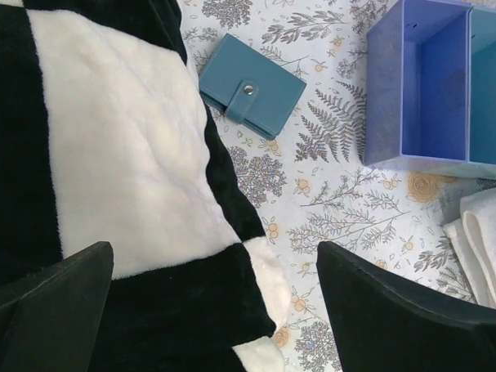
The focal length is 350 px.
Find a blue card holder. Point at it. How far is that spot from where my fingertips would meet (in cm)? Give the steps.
Where the fingertips would meet: pixel (216, 244), depth ≈ 14.9 cm
Blue card holder: pixel (249, 87), depth ≈ 37.0 cm
Forward = object depth - fingertip depth = 37.0 - 14.9 = 22.1 cm
Right of the fingertips ≈ 3.2 cm
Down from the fingertips ≈ -13.7 cm
Straight-line distance = sqrt(forward^2 + right^2 + down^2) = sqrt(22.1^2 + 3.2^2 + (-13.7)^2) = 26.2 cm
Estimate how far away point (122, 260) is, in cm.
20.1
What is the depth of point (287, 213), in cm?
39.5
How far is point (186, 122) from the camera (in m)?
0.264
